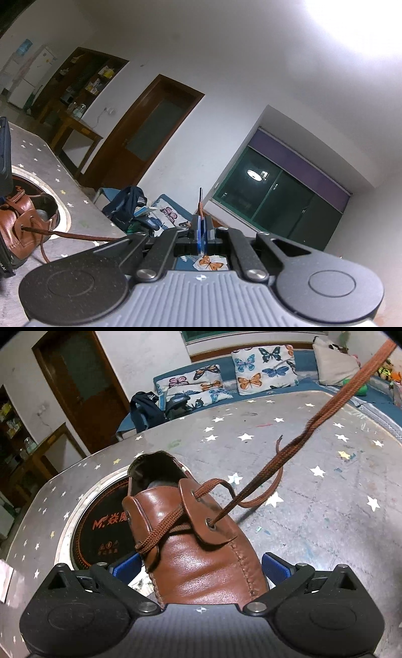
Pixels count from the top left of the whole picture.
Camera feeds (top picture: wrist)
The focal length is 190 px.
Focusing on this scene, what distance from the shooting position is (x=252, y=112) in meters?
2.242

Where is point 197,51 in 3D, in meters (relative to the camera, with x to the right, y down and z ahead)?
(-0.059, -1.936, 2.515)

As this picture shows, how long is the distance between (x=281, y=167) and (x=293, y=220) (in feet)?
2.699

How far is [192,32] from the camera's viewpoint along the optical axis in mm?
2472

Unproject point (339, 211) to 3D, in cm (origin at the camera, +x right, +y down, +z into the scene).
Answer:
(230.5, 61.6, 242.5)

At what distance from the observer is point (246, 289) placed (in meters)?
0.048

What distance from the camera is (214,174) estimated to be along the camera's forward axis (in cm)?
215.1

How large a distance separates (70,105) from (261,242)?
9.837 ft

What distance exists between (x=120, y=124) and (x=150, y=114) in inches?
19.79

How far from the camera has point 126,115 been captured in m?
2.464

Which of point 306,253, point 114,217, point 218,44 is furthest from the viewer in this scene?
point 218,44

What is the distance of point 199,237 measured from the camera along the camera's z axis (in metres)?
0.101

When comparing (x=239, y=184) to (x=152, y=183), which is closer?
(x=152, y=183)

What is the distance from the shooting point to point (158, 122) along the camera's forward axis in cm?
263.7

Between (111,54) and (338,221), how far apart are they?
5.162 metres

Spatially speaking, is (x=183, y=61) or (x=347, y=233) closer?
(x=347, y=233)

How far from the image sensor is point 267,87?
226.4cm

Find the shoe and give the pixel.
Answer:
(20, 221)
